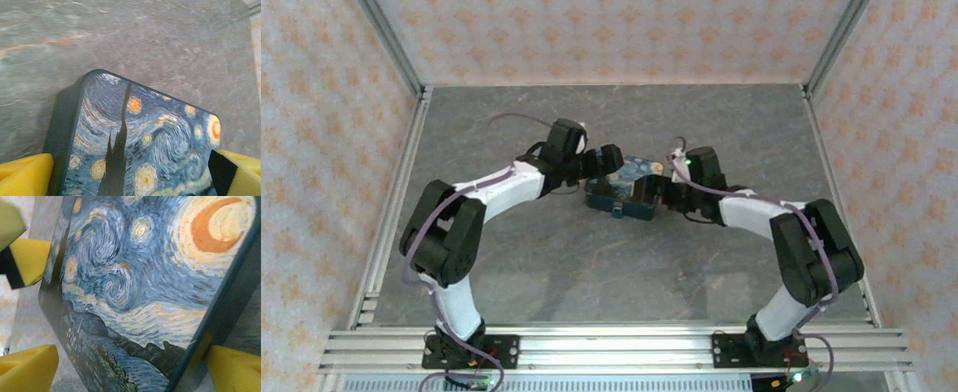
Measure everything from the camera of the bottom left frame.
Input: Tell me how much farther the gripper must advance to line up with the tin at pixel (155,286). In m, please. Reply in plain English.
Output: For the fingertips to be even with the tin at pixel (155,286), the arm must advance 0.007 m.
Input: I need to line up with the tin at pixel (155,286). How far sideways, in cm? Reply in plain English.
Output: The arm's lateral step to align the jaws with the tin at pixel (155,286) is 1.2 cm to the right.
